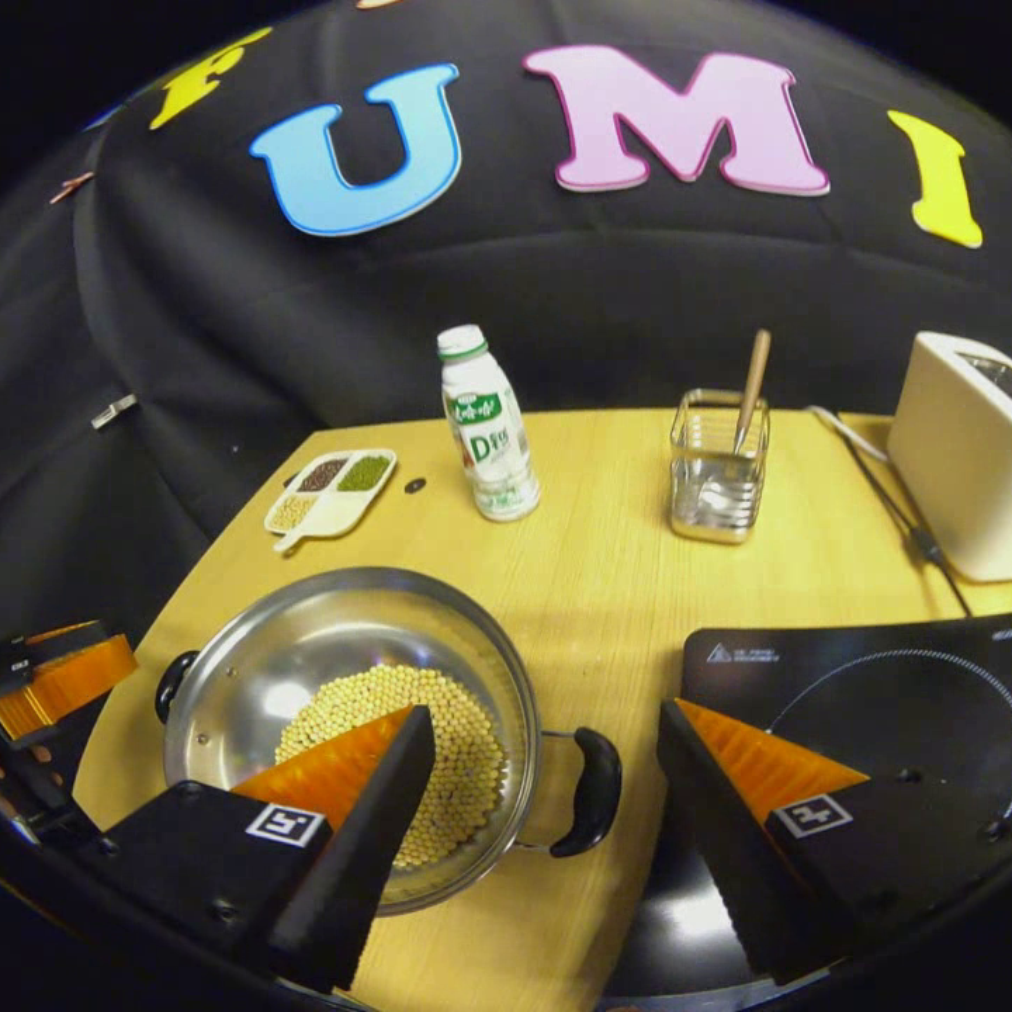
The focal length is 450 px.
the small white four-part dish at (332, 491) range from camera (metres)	0.53
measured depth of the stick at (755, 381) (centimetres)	36
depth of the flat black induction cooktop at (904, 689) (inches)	7
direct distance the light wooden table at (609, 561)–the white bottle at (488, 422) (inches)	7
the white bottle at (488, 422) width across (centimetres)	6
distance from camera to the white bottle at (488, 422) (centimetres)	37
